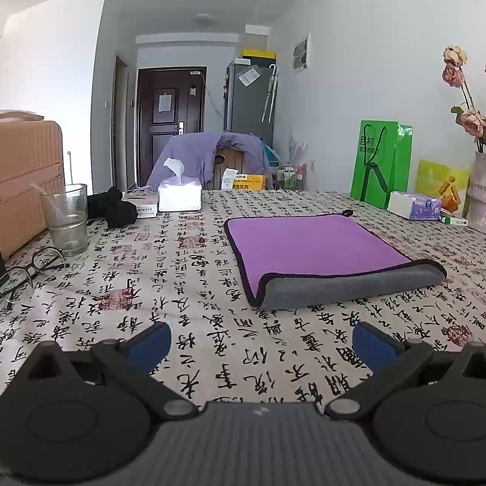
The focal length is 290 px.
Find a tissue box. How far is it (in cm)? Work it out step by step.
Position in the image: (180, 194)
Opposite edges: (159, 185), (201, 185)
Size in pixels = 201 - 159 = 42 px
Real size ≈ 9.7 cm
Distance from the camera = focal length * real size / size in pixels = 290 * 9.7 / 42 = 67.0 cm
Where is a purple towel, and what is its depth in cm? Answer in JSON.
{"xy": [317, 248], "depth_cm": 46.5}
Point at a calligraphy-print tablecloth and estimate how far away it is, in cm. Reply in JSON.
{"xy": [187, 305], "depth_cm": 29.6}
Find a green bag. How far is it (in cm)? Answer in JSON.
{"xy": [380, 163], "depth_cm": 79.1}
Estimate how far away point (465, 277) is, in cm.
39.5
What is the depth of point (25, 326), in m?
0.22
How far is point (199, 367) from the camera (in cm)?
22.3
